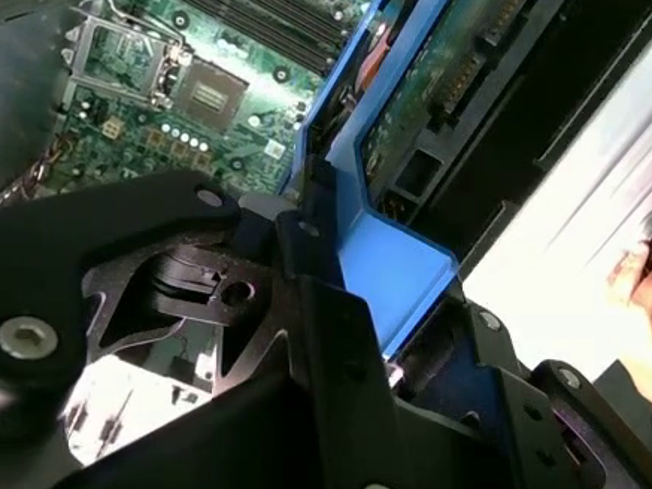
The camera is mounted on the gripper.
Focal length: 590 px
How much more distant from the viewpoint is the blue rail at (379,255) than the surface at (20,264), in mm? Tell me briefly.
51 mm, approximately.

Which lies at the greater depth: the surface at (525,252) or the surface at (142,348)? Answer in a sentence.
I'd go with the surface at (525,252).

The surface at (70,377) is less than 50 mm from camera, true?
No

